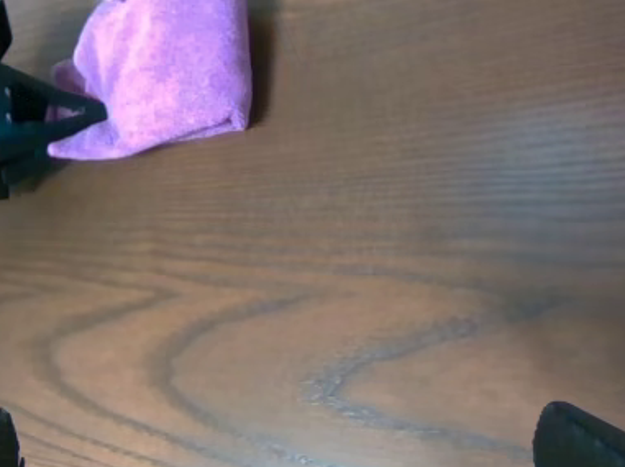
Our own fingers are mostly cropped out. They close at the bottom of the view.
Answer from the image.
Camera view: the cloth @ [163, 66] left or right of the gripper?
left

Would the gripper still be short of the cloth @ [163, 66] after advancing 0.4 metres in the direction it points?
No

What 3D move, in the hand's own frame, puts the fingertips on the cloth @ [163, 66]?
0.065 metres to the left, 0.040 metres up, 0.272 metres forward

